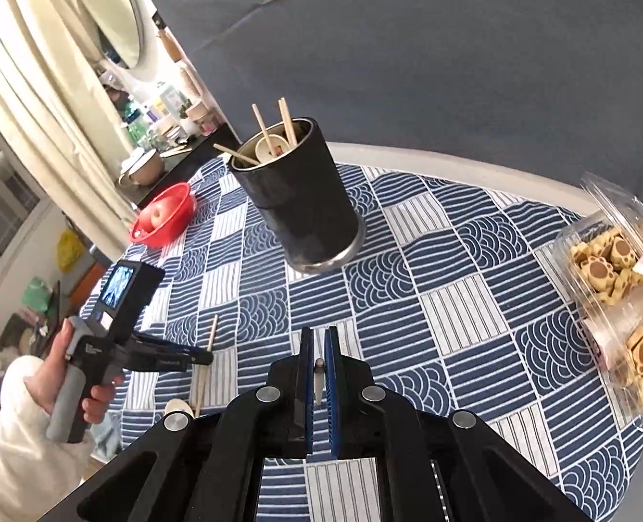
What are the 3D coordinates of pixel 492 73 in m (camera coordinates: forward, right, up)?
(0.255, 0.204, 0.221)

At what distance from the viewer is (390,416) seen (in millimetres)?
67

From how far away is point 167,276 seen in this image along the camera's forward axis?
0.494 m

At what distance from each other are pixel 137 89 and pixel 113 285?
1170mm

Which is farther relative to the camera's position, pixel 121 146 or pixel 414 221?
pixel 121 146

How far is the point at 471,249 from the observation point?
30.9 centimetres

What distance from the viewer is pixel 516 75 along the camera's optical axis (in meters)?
0.234

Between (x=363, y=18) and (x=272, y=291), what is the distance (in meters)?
0.393

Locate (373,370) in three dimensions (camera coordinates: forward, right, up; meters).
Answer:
(0.269, 0.051, -0.105)

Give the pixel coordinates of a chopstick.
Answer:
(319, 370)

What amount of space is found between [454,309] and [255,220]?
353 millimetres

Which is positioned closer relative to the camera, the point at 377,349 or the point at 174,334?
the point at 377,349

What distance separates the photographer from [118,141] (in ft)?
3.323

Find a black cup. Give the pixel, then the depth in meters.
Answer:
[298,203], 0.298 meters

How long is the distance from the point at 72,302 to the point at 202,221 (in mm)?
2293

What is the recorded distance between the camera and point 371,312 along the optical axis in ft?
1.017

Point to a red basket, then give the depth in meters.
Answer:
[164, 217], 0.530 meters

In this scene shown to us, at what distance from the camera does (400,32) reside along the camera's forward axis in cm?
28.4

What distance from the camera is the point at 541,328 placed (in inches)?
8.77

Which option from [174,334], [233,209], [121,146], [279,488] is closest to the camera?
[279,488]
